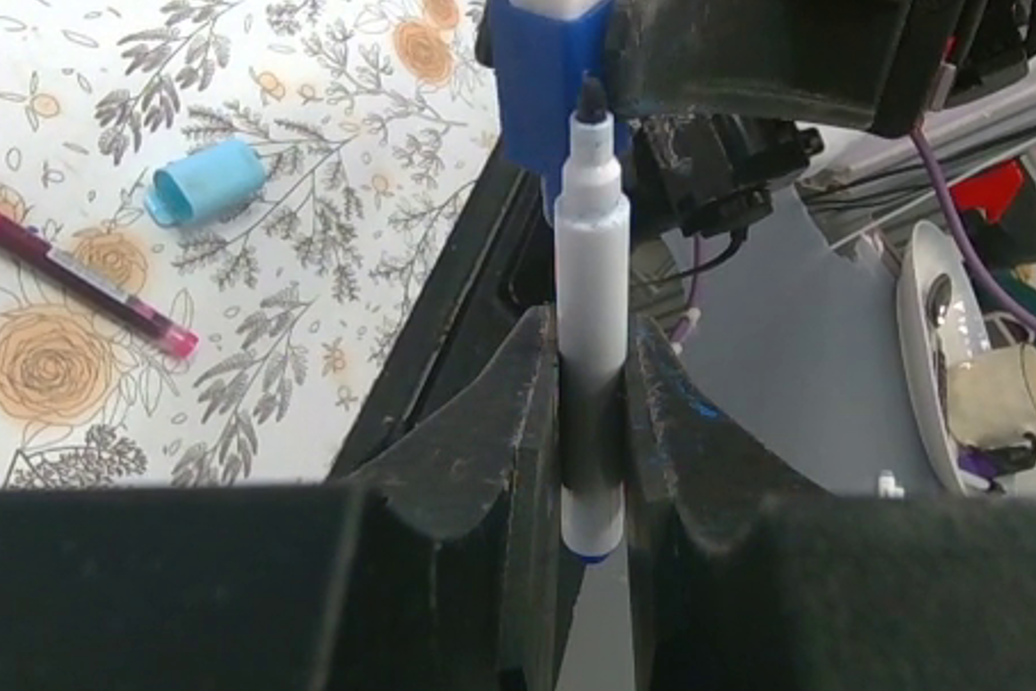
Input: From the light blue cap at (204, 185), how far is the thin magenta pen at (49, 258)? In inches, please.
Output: 2.4 in.
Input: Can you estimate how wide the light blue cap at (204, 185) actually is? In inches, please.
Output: 1.0 in.
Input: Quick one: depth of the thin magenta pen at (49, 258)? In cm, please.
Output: 29.9 cm.
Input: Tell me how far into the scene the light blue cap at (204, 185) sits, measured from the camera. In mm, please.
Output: 342 mm.
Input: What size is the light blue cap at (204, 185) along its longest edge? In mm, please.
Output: 47 mm.
